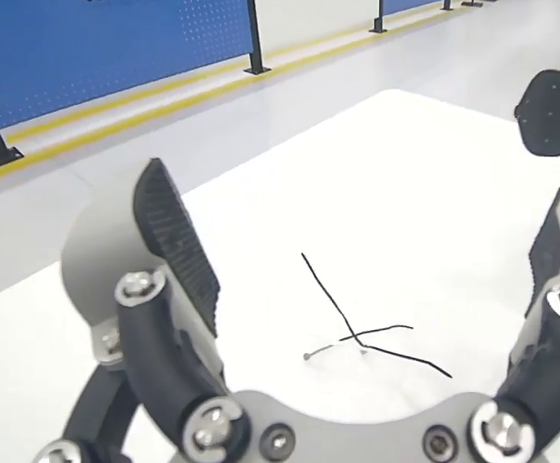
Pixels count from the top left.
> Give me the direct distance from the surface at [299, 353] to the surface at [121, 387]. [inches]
A string stretched from the surface at [299, 353] to the surface at [121, 387] would measure 10.8 in.
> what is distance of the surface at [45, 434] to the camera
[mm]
From where the picture was taken, the surface at [45, 434] is about 330 mm away.
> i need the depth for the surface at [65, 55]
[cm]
The surface at [65, 55] appears at a camera distance of 179.9 cm.
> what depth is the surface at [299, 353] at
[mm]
The range from the camera to the surface at [299, 353] is 352 mm.
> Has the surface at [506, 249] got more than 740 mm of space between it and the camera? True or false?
false
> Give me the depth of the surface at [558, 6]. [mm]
The camera is separated from the surface at [558, 6] by 3553 mm.
